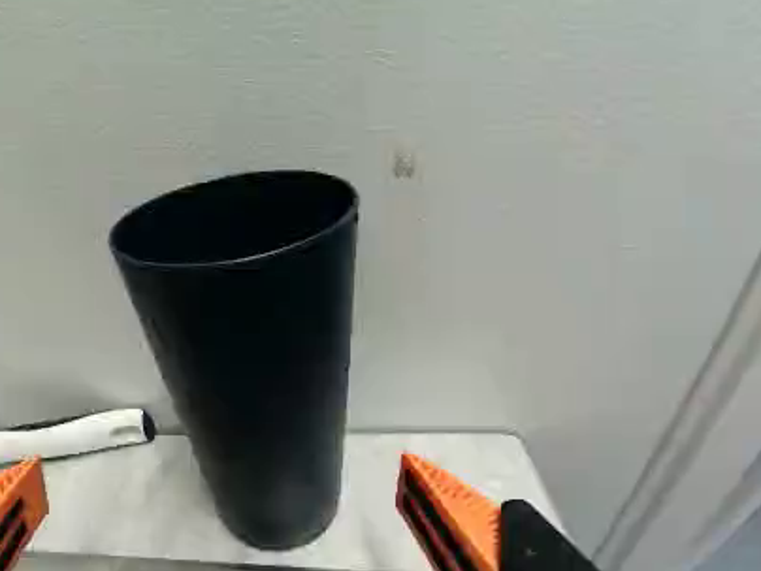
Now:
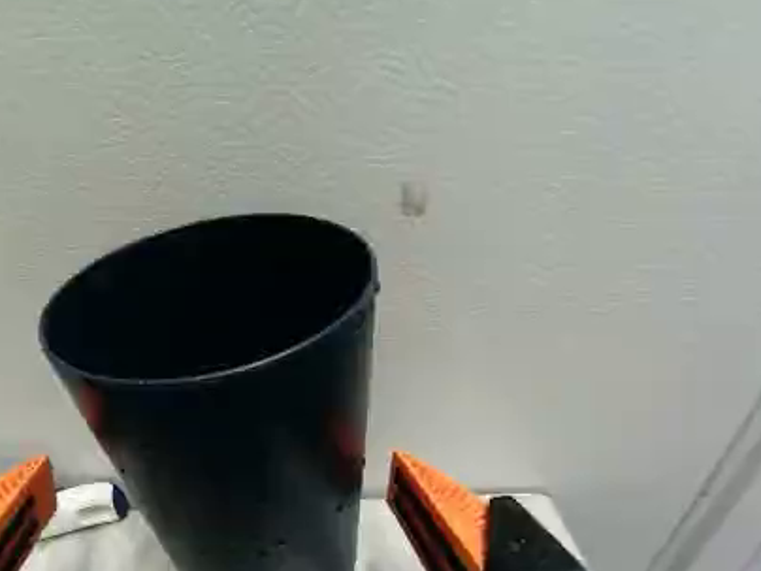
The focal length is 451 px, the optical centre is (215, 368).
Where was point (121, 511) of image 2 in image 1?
[149, 434]
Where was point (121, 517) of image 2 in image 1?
[148, 439]
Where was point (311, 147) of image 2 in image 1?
[322, 118]
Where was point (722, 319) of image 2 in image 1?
[670, 278]
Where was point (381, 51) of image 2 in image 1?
[379, 42]
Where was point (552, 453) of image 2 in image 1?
[524, 397]
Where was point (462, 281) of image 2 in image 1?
[444, 236]
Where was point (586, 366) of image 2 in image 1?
[551, 317]
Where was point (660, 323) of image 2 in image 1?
[615, 280]
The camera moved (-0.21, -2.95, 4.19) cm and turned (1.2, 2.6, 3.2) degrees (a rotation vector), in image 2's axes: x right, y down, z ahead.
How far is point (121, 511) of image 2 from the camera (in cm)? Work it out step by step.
Same point in image 1: (149, 434)
Lens distortion: small
Corrected for the turn = (149, 434) rotated by (-1.2, -2.6, -3.2) degrees = (132, 448)
Disparity in y = 448 - 511 = -63 px
Pixels from centre = 448 - 368 = 80 px
Depth = (focal length · move down - pixels from centre · move ahead) / disparity = (451 · (-2.95) - 80 · 4.19) / (-63) = (-1330.45 - 335.2) / (-63) = -1665.65 / (-63) = 26.4 cm
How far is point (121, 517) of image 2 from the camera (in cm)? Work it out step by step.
Same point in image 1: (148, 439)
Lens distortion: small
Corrected for the turn = (148, 439) rotated by (-1.2, -2.6, -3.2) degrees = (131, 454)
Disparity in y = 454 - 517 = -63 px
Pixels from centre = 454 - 368 = 86 px
Depth = (focal length · move down - pixels from centre · move ahead) / disparity = (451 · (-2.95) - 86 · 4.19) / (-63) = (-1330.45 - 360.34) / (-63) = -1690.79 / (-63) = 26.8 cm
